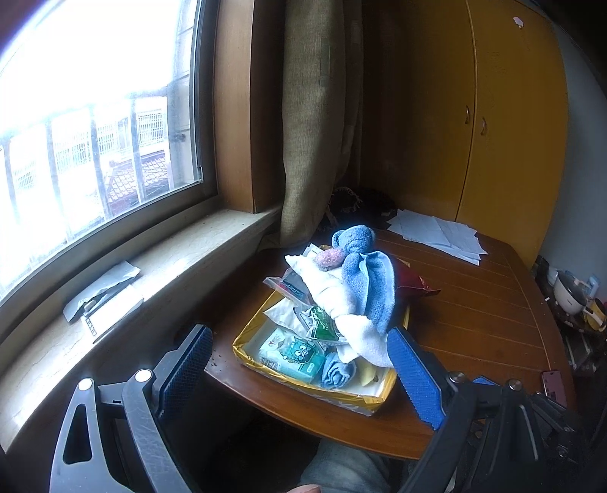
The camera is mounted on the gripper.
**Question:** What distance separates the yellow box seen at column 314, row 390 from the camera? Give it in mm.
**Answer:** 212 mm

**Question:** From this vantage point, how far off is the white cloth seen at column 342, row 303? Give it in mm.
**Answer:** 256 mm

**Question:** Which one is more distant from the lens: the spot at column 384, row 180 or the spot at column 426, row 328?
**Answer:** the spot at column 384, row 180

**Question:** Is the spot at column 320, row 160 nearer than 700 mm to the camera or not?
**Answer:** yes

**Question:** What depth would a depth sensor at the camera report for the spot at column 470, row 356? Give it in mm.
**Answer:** 271 mm

